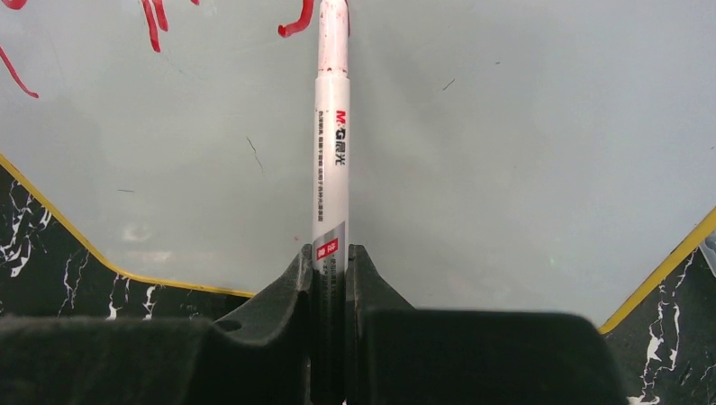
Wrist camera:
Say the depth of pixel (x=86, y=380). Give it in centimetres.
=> 3.0
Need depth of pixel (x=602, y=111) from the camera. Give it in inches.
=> 5.1
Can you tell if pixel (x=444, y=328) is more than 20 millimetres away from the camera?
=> Yes
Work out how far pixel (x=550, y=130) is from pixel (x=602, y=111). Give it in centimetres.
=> 1.7
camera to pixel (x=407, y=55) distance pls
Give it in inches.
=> 5.0
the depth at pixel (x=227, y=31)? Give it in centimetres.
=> 13.1
